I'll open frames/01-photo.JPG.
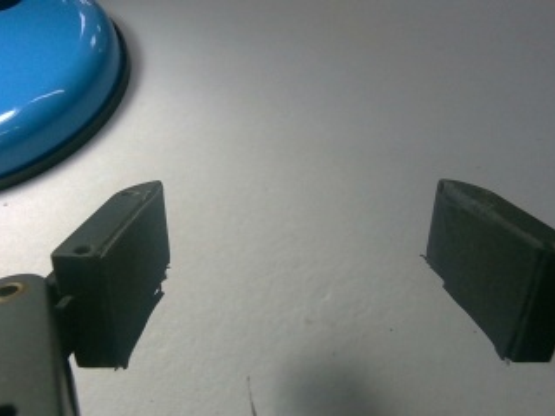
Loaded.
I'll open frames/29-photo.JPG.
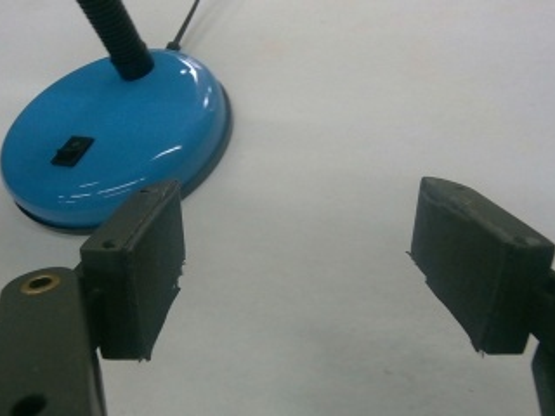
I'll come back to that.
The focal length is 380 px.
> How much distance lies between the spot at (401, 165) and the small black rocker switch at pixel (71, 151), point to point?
The distance is about 17.6 cm.
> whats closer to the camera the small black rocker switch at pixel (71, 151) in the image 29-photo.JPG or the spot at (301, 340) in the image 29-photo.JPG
That would be the spot at (301, 340) in the image 29-photo.JPG.
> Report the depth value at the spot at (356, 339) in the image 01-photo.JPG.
Close to 12.8 cm.
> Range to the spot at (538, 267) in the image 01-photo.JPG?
About 6.7 cm from the camera.
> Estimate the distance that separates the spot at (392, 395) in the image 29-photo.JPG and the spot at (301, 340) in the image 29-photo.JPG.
~3.9 cm
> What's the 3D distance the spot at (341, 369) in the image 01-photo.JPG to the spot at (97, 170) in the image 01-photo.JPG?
13.0 cm or so.
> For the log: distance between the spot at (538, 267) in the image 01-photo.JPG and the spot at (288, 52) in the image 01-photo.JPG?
My estimate is 17.5 cm.
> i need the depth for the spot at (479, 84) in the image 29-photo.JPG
22.6 cm or so.
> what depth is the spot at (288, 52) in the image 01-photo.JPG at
Approximately 20.8 cm.
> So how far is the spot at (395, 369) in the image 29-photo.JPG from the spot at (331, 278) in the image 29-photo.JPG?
About 4.4 cm apart.
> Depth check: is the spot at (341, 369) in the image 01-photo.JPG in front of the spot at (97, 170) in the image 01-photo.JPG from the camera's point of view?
yes
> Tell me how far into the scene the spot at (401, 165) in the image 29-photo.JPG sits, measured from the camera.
19.7 cm, roughly.
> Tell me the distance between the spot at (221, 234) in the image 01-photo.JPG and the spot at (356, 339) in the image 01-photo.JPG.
Estimated: 6.3 cm.
